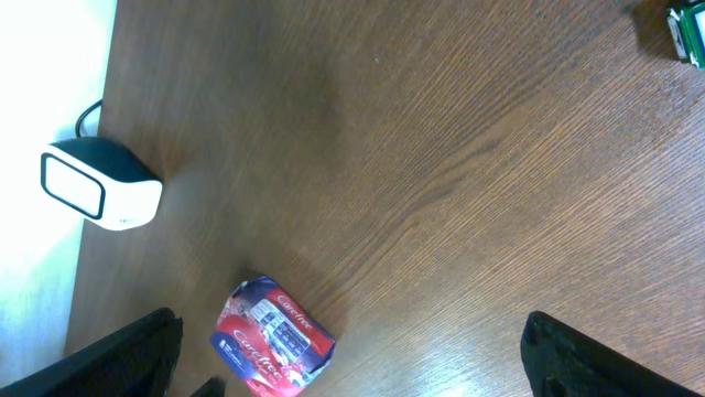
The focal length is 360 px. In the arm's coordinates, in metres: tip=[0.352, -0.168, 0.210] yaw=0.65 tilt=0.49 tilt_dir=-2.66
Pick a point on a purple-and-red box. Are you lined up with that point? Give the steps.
Purple-and-red box: pixel (272, 343)
Going straight down, the gripper lands at: (482, 157)
Error right in the picture ≈ -0.180 m
Error up in the picture ≈ -0.212 m
Picture right, in the arm's axes = (cos(yaw), sin(yaw)) = (cos(0.65), sin(0.65)) = (0.796, 0.605)
Picture up, in the arm's axes = (-sin(yaw), cos(yaw)) = (-0.605, 0.796)
Move = error right × picture right + error up × picture up = -0.180 × (0.796, 0.605) + (-0.212) × (-0.605, 0.796) = (-0.015, -0.278) m
New position = tip + move = (0.352, -0.168) + (-0.015, -0.278) = (0.337, -0.446) m
Length of the move = √((-0.015)² + (-0.278)²) = 0.278 m
Lined up (within 0.02 m)? 0.278 ≥ 0.02, so no
